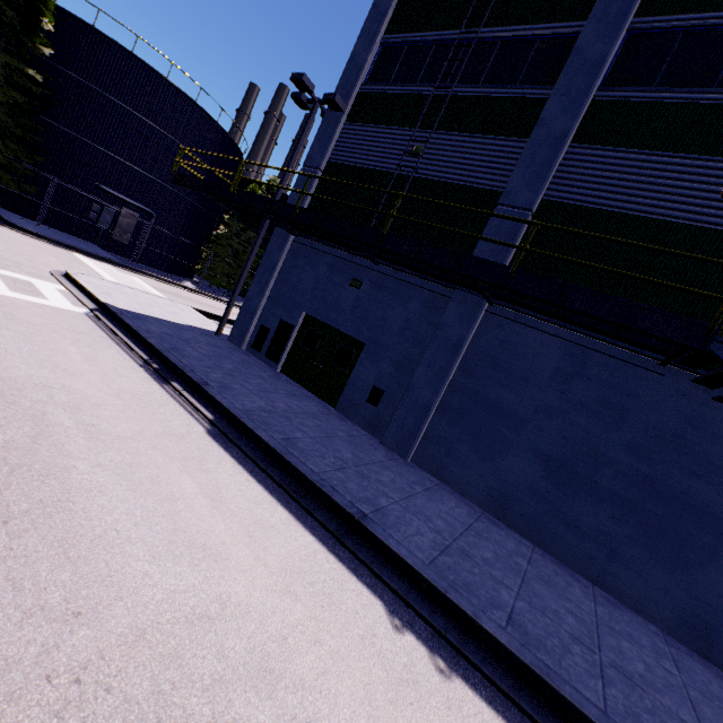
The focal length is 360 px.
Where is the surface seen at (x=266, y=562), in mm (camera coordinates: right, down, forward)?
(-1193, 2507, 4520)

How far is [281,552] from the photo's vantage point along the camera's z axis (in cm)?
480

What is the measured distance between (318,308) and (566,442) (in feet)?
28.0

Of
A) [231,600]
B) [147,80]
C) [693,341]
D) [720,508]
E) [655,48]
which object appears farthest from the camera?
[147,80]

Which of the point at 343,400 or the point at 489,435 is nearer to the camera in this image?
the point at 489,435

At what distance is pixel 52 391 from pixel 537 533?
400 inches

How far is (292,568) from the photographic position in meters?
4.61

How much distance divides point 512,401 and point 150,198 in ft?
93.9

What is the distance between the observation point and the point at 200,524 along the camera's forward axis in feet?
15.2

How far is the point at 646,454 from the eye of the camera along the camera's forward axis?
7648 millimetres

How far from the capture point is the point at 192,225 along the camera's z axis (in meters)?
30.1

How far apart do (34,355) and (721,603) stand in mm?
13768

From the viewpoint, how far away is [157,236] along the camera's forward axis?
2767 centimetres

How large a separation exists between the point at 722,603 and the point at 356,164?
48.6 feet

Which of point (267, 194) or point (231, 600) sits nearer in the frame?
point (231, 600)

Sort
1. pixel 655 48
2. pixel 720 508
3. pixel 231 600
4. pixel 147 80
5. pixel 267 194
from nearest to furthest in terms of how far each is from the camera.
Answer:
1. pixel 231 600
2. pixel 720 508
3. pixel 655 48
4. pixel 147 80
5. pixel 267 194

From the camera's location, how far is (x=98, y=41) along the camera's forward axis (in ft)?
72.1

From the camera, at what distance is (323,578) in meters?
4.69

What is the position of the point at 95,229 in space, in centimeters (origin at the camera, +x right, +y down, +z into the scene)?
(-1819, -900, 2472)

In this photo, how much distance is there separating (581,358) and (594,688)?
6166mm

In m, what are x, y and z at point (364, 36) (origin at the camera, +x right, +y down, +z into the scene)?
(0.10, -12.00, 13.36)

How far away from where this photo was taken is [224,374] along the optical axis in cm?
1012

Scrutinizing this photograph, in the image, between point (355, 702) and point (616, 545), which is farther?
point (616, 545)
